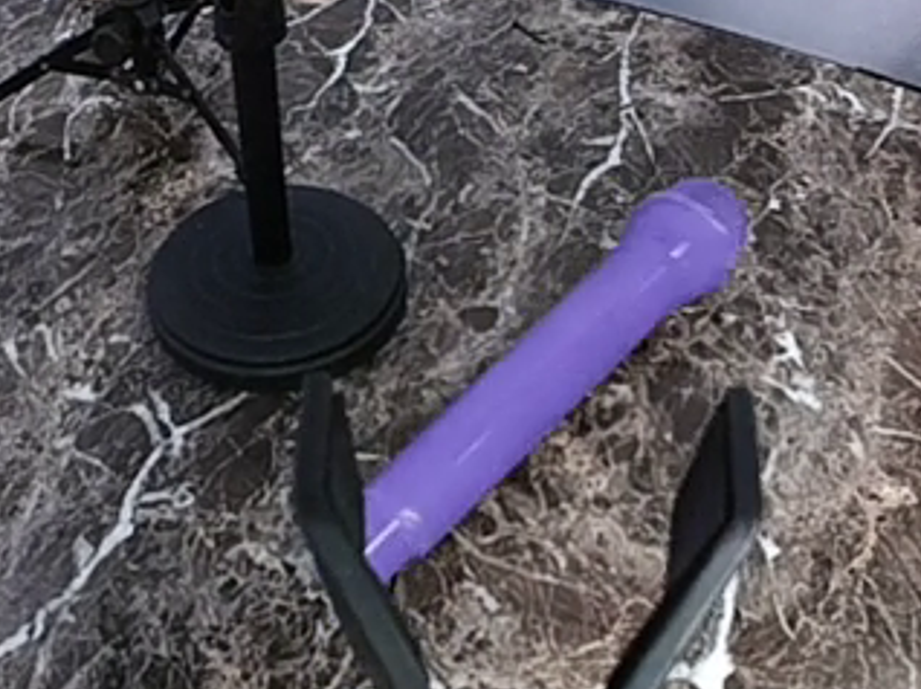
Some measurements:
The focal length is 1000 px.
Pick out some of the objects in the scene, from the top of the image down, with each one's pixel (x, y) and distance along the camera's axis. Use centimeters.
1. purple plastic rod: [679, 247], 39.1 cm
2. black round-base stand: [233, 319], 38.7 cm

